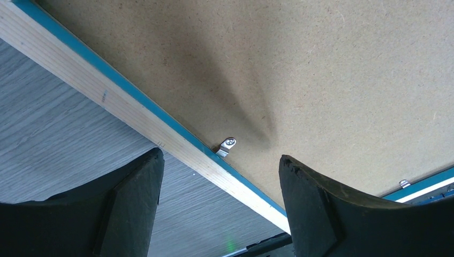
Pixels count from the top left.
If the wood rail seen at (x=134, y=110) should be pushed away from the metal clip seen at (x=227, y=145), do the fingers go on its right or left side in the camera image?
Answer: right
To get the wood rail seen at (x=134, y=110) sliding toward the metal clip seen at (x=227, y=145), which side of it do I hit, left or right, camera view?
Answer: left
